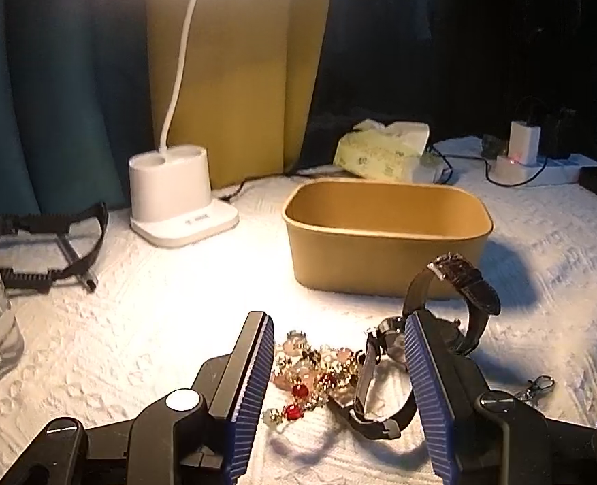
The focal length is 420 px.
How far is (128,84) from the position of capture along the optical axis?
1.438 feet

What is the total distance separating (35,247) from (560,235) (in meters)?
0.562

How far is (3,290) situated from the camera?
225mm

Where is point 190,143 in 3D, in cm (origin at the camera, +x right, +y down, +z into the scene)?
(-13.3, -11.9, 49.0)

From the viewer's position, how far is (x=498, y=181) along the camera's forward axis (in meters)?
0.549

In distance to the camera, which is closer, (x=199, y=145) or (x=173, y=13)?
(x=173, y=13)

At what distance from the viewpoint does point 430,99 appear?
2.808 ft

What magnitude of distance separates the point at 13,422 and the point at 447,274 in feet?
0.888

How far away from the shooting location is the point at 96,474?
6.9cm

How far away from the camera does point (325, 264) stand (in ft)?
1.025

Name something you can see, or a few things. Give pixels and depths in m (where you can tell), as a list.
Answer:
- lit white desk lamp (181,202): 0.428 m
- black-strap wristwatch (378,382): 0.235 m
- red beaded bracelet (306,379)
- tissue pack (384,150): 0.499 m
- tan box (386,235)

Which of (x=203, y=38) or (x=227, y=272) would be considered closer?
(x=227, y=272)

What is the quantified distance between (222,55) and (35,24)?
0.224m

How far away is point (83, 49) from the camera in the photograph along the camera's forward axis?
373 millimetres

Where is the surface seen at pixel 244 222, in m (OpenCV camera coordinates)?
(-0.058, -0.021, 0.447)

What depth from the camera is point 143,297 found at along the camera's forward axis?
0.314 meters

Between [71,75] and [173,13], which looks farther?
[173,13]

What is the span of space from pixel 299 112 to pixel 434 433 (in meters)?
0.522
